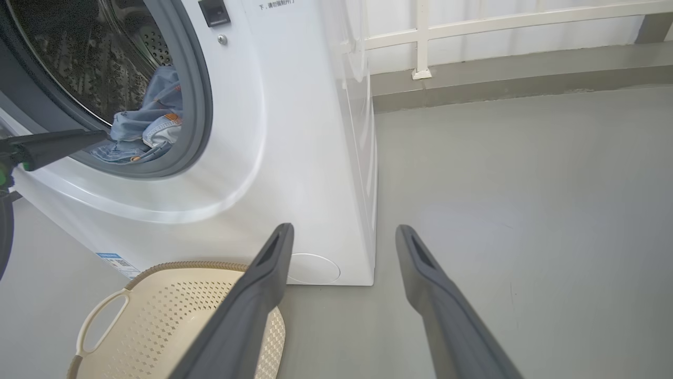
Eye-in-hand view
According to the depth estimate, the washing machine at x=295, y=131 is 0.262 m from the camera.
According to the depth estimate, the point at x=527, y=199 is 0.555 m from the camera.
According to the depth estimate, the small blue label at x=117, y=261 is 0.519 m from the camera.
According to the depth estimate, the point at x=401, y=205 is 0.610 m from the camera.
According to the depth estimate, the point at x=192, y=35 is 0.230 m from the camera.
